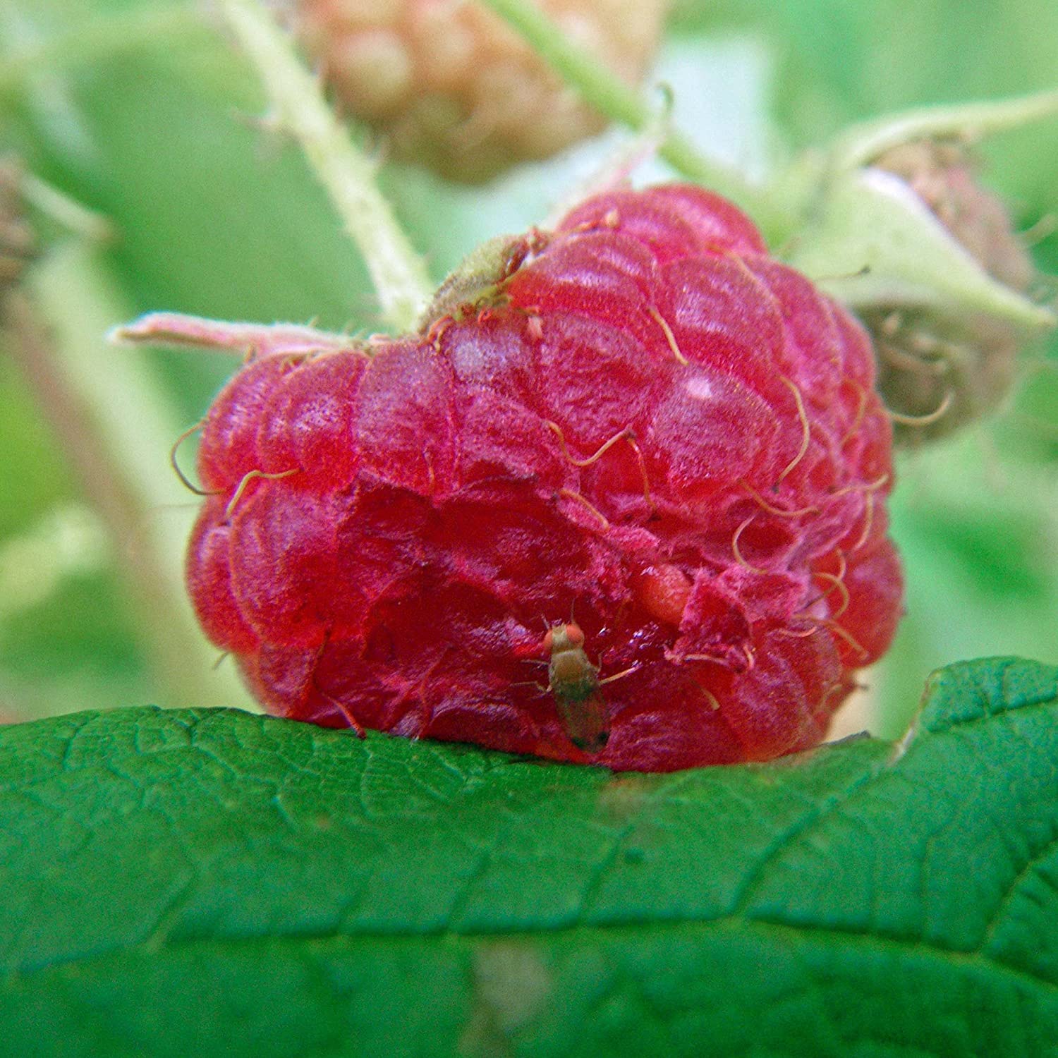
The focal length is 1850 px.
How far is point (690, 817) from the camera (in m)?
0.04
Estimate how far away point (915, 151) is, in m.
0.07
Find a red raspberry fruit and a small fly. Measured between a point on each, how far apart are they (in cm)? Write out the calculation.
Red raspberry fruit: pixel (568, 503), depth ≈ 4.5 cm
Small fly: pixel (578, 687), depth ≈ 4.4 cm
Difference in the image plane ≈ 0.4 cm
Depth difference = 4.5 - 4.4 = 0.1 cm
Straight-line distance = √(difference in the image plane² + depth difference²) = √(0.4² + 0.1²) = 0.4 cm
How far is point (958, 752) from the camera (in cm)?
4.4
